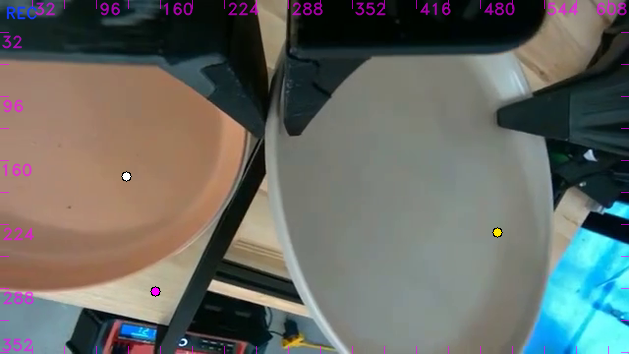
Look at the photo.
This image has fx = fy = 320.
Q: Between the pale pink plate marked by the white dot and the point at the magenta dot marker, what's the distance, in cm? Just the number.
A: 8.4
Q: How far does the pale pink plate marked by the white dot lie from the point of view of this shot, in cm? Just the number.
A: 19.9
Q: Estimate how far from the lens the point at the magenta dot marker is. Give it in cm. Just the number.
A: 22.1
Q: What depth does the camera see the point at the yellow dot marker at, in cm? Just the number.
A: 17.1
